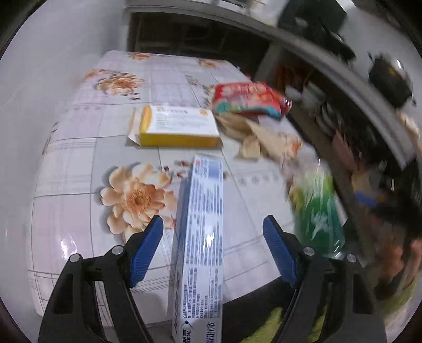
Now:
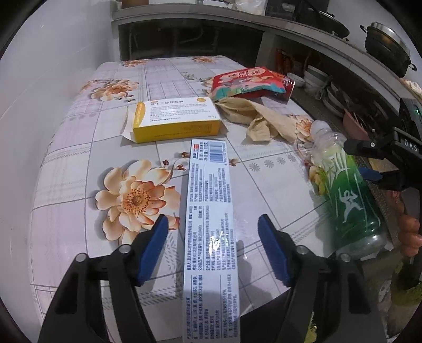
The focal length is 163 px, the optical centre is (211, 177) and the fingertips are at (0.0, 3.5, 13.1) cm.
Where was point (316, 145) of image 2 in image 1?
[299, 167]
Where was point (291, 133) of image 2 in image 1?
[279, 153]
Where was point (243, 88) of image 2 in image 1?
[242, 106]
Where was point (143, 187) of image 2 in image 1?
[145, 189]
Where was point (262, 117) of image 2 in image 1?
[255, 137]
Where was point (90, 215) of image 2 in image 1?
[95, 209]
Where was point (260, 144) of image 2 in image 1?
[250, 161]
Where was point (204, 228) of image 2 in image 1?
[200, 232]
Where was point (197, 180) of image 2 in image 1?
[197, 193]
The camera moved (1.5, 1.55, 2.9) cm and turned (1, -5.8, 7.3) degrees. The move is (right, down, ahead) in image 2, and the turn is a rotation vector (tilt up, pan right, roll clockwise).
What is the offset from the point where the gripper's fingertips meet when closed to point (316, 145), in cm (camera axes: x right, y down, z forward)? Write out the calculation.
Match in image 1: (299, 167)
Lens distortion: too large to triangulate
Depth ≈ 20.8 cm
Right of the camera ≈ 16.1 cm
Down from the camera ≈ -5.0 cm
Offset = (right, down, depth) - fingertips = (16.1, -5.0, 20.8) - (0.0, 3.5, 13.1) = (16.1, -8.5, 7.7) cm
Is that point where the fingertips would close? no
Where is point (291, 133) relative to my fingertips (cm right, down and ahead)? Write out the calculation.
Match in image 1: (279, 153)
Lens distortion: too large to triangulate
Depth ≈ 23.3 cm
Right of the camera ≈ 13.0 cm
Down from the camera ≈ -7.2 cm
Offset = (right, down, depth) - fingertips = (13.0, -7.2, 23.3) - (0.0, 3.5, 13.1) = (13.0, -10.7, 10.2) cm
Is that point where the fingertips would close? no
